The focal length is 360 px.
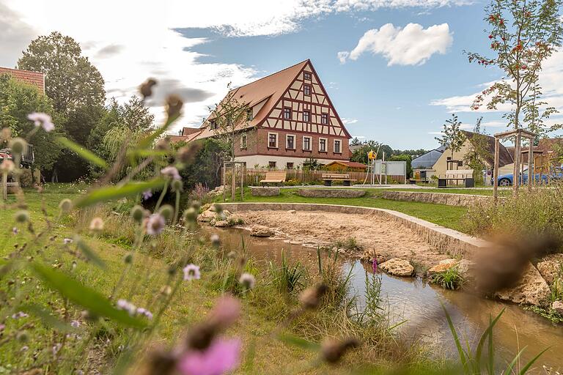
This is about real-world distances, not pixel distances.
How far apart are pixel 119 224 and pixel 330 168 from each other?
79.4ft

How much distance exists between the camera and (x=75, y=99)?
106 feet

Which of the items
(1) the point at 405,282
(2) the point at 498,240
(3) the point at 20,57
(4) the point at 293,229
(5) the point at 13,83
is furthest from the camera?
(3) the point at 20,57

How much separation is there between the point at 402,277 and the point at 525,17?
41.6 feet

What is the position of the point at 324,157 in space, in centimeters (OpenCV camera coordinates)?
(392, -278, 3316)

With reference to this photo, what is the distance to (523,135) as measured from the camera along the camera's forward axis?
931 cm

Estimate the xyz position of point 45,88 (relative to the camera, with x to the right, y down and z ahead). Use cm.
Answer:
(-2018, -844, 3106)

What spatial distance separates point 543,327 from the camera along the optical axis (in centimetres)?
415

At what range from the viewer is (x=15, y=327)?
1965 millimetres

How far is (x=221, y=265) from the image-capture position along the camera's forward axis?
4672 mm

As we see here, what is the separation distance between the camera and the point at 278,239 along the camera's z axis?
9891 mm

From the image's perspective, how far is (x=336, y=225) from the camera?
11047 mm

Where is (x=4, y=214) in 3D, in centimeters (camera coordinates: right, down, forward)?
(-409, 41, 536)

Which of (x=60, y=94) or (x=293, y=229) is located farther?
(x=60, y=94)

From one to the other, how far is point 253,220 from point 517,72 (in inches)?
449

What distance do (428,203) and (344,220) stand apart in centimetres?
445

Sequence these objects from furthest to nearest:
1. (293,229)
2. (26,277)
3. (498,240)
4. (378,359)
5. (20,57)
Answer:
(20,57)
(293,229)
(378,359)
(26,277)
(498,240)

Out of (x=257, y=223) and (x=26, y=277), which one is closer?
(x=26, y=277)

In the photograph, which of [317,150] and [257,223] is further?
[317,150]

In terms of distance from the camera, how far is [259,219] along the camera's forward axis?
13141 millimetres

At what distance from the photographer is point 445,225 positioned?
27.6 feet

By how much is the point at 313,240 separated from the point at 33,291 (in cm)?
764

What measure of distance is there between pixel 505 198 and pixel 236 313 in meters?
8.31
